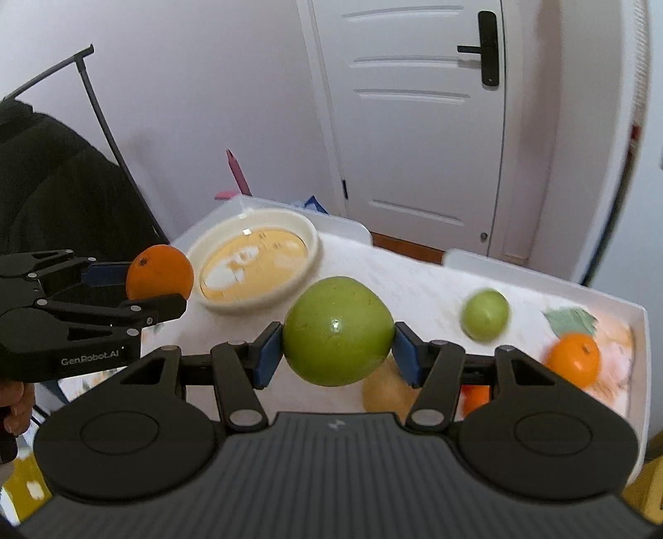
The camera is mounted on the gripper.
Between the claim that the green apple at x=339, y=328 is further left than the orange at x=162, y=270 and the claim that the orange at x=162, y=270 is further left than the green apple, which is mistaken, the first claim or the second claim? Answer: the first claim
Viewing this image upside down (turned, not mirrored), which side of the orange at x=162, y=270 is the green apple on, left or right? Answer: left
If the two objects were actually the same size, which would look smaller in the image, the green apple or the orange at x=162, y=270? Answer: the orange
